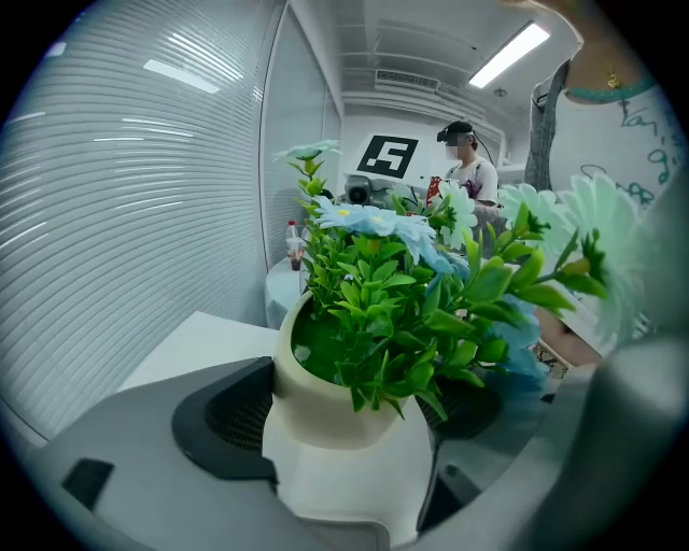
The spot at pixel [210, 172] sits 412 mm from the camera.
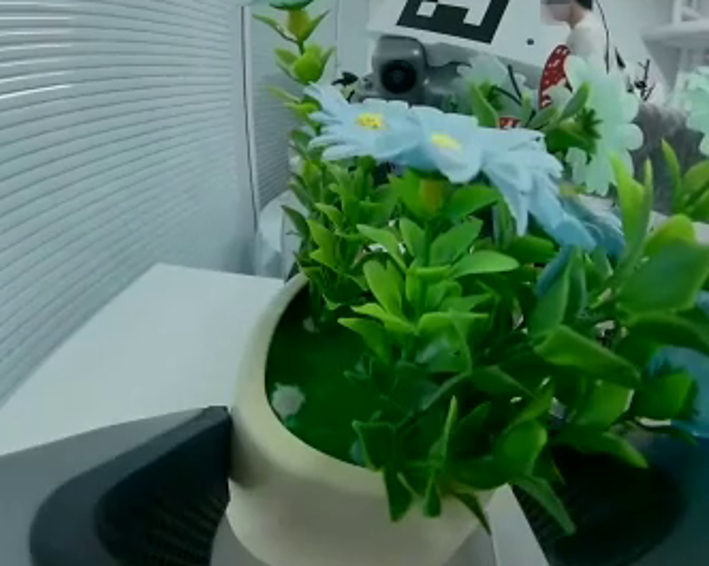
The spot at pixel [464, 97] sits 130 mm from the camera.
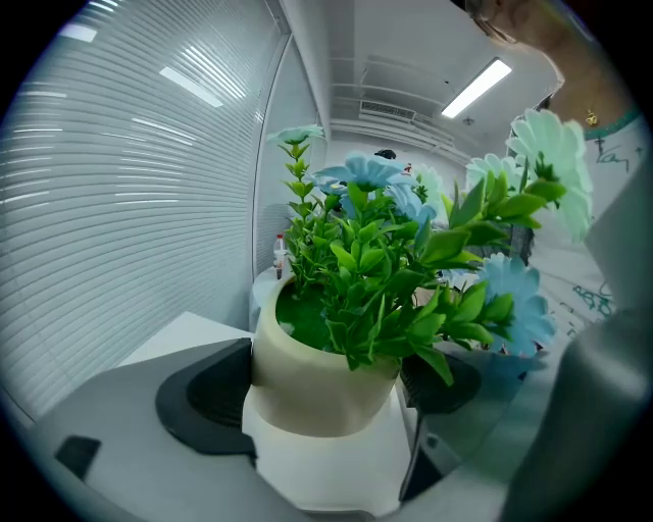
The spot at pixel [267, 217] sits 973 mm from the camera.
